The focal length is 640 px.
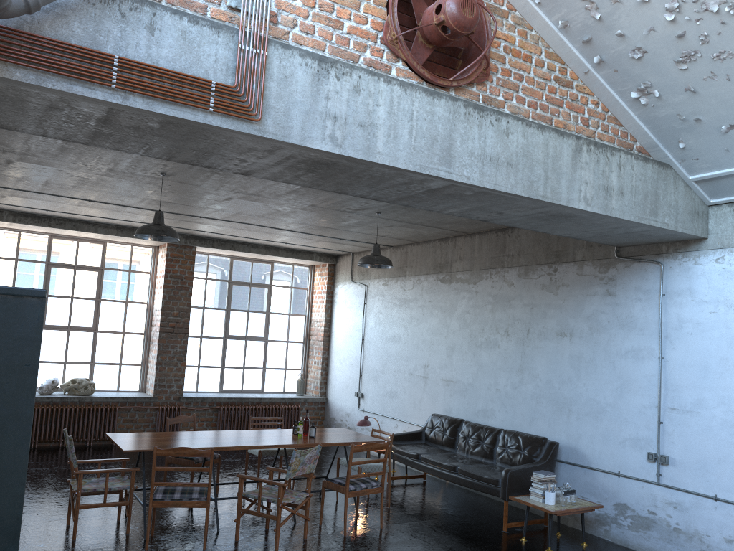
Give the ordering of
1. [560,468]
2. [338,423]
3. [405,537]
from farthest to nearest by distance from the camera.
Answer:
[338,423], [560,468], [405,537]

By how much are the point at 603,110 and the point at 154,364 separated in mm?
9149

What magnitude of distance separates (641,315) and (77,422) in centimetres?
909

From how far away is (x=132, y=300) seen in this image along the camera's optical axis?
40.7ft

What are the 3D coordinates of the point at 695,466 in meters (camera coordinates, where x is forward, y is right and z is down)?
(6.57, 3.40, 1.98)

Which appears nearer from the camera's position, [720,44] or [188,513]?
[720,44]

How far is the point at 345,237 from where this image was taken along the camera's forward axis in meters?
11.2

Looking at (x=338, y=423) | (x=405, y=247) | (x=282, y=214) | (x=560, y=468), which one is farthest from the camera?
(x=338, y=423)

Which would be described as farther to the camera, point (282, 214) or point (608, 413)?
point (282, 214)

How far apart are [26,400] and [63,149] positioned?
14.4 ft

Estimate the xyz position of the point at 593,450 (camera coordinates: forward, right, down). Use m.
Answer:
(7.66, 2.73, 2.11)

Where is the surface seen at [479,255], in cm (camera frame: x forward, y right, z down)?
(980, 174, -32)

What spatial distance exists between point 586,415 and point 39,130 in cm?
661

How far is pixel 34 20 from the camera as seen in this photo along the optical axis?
3.48 m

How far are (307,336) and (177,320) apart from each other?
10.4 feet

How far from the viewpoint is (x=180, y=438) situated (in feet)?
23.6

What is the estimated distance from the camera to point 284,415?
12938mm

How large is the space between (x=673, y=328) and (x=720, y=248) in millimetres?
975

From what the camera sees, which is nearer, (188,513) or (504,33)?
(504,33)

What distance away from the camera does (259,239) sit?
39.8 ft

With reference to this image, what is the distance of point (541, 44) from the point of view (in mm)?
5695

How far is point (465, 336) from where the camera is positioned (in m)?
9.89

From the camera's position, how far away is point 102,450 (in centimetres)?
1065
